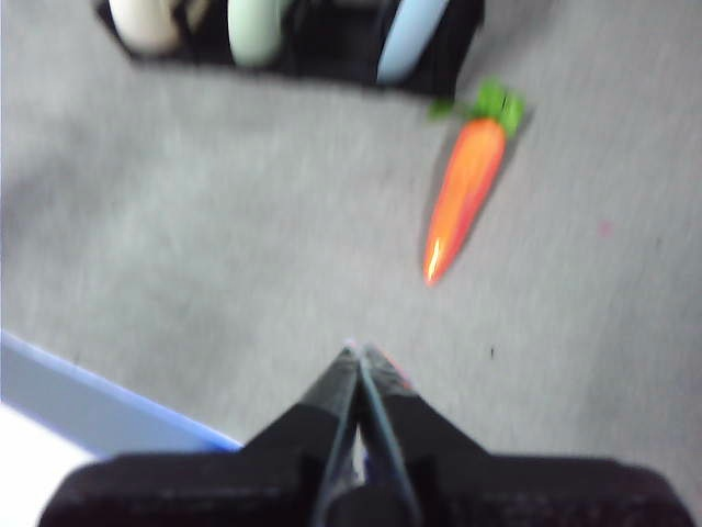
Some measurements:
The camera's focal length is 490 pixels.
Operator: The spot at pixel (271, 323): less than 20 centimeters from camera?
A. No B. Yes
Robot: A
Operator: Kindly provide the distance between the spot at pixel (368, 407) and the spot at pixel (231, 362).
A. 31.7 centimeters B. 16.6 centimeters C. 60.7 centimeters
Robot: A
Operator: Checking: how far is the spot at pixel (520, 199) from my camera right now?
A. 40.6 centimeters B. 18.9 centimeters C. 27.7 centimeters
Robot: A
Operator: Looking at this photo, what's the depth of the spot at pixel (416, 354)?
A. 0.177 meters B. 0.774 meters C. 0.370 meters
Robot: C
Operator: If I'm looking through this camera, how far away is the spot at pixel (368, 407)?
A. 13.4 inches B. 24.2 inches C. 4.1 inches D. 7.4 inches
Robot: C
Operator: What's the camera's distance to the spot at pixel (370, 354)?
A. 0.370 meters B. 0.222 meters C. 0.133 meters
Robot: C
